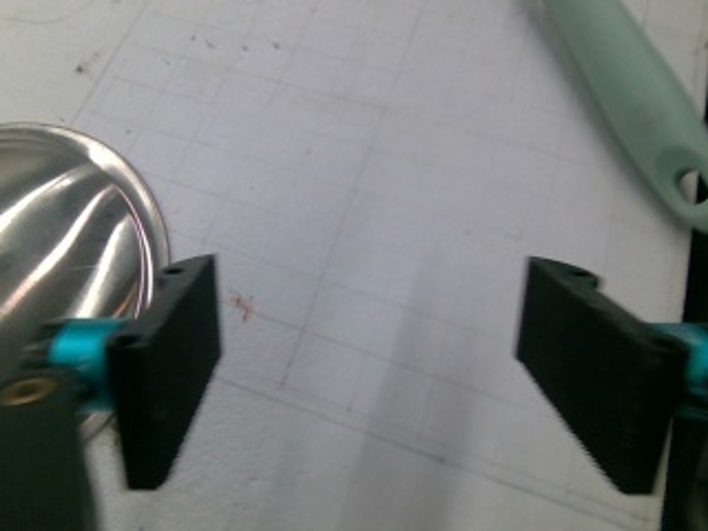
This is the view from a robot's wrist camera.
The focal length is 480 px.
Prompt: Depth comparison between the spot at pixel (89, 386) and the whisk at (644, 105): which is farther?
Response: the whisk at (644, 105)

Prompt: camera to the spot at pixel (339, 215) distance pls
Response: 18.6 cm

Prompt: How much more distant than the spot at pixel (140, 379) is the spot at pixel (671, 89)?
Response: 10.6 cm

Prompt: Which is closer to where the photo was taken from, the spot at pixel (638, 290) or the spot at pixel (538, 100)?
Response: the spot at pixel (638, 290)

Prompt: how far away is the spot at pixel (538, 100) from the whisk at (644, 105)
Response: 4.0 cm

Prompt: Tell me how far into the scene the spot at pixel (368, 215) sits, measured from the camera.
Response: 18.6 cm

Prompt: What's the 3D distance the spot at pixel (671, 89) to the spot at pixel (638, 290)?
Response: 7.3 cm

